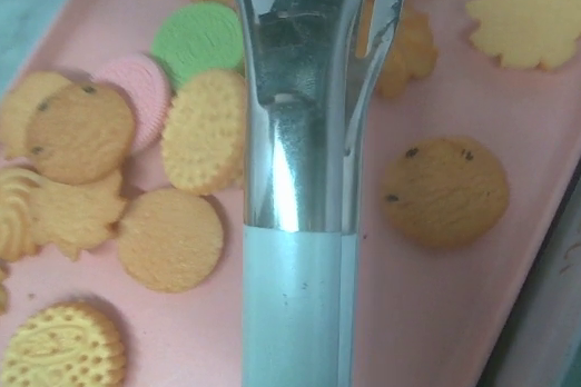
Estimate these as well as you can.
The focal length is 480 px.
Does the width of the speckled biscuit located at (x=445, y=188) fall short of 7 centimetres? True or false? true
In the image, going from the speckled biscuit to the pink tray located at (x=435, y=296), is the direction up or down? down
